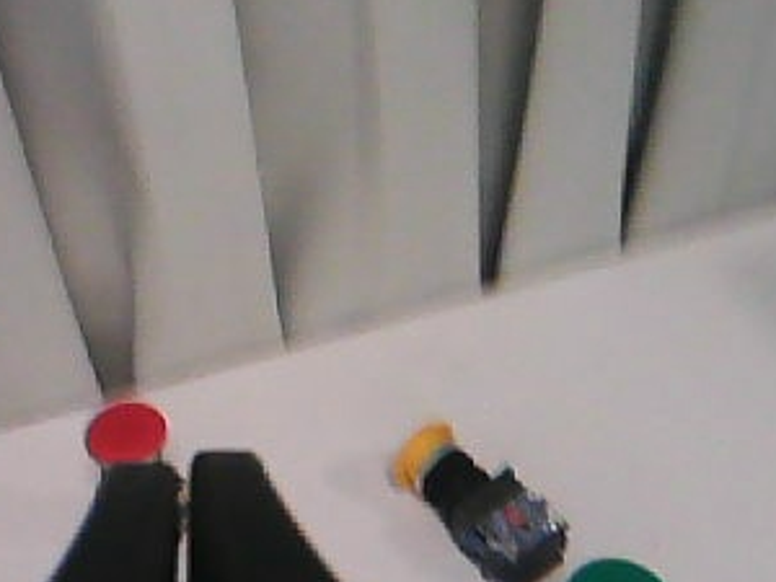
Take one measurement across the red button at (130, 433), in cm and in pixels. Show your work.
True size: about 3.6 cm
Edges: (86, 433), (166, 433)
Apparent size = 166 - 86 = 80 px
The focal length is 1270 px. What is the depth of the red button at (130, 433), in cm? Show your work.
Distance = focal length * true size / apparent size = 1270 * 3.6 / 80 = 57.1 cm
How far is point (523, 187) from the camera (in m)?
0.674
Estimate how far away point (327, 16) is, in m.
0.580
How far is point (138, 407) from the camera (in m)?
0.580
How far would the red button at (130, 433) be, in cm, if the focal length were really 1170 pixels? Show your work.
Distance = focal length * true size / apparent size = 1170 * 3.6 / 80 = 52.6 cm
